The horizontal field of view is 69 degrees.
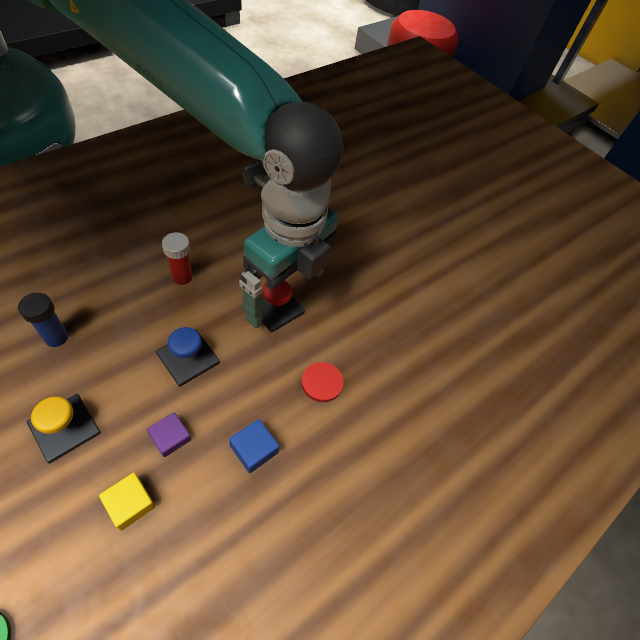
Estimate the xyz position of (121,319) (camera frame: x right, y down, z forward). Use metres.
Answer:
(-0.266, -0.001, 0.628)

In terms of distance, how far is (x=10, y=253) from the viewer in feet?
2.181

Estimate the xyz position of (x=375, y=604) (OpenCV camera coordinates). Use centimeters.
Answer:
(5.7, 29.2, 48.1)

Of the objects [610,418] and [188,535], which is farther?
[610,418]

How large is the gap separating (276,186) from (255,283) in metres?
0.122

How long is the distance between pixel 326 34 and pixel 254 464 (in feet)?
9.742

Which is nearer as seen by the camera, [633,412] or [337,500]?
[337,500]

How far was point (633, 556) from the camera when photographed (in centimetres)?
135.0

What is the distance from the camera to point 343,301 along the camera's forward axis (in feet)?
2.262

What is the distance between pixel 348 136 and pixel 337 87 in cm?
16.8

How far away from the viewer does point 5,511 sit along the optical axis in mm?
486

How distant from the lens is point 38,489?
1.646 feet

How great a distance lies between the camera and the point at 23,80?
0.875 m

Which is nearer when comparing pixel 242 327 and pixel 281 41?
pixel 242 327

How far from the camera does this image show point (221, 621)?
45.7 cm

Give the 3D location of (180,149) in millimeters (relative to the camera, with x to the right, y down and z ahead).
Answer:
(-247, -302, 831)

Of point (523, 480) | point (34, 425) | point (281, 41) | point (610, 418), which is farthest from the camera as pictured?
point (281, 41)

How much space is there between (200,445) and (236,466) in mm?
50

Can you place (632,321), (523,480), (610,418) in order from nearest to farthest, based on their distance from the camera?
(523,480)
(610,418)
(632,321)

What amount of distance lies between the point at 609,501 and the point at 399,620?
30.0 centimetres

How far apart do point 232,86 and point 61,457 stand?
43.0 cm

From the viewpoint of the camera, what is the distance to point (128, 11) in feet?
1.313

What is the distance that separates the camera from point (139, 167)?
793 millimetres
